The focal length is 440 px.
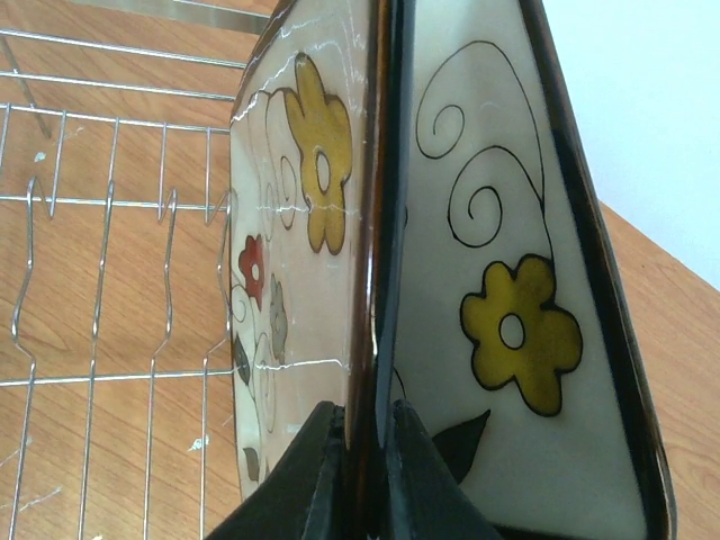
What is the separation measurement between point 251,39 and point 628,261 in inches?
16.17

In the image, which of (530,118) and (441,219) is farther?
(441,219)

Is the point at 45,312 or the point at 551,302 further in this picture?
the point at 45,312

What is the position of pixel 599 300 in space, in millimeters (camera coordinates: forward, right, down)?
(114, 62, 9)

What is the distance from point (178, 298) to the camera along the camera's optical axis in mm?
297

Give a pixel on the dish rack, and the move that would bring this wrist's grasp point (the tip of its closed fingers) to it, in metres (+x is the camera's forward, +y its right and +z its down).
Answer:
(114, 203), offset (0.206, -0.171, -0.077)

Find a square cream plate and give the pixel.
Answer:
(305, 225)

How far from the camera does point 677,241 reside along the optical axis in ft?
1.43

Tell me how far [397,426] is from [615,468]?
2.70 inches

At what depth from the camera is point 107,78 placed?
1.075 ft

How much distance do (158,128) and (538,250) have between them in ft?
0.98

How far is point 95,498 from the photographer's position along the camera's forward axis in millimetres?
251

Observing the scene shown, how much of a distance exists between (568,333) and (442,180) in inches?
3.05

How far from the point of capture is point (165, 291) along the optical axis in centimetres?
29.6

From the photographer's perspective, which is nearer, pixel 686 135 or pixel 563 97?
pixel 563 97

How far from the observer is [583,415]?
0.384 ft

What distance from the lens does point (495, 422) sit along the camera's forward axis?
144 mm

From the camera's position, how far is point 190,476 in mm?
269

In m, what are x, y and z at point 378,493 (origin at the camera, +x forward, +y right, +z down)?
(0.072, 0.003, 0.037)
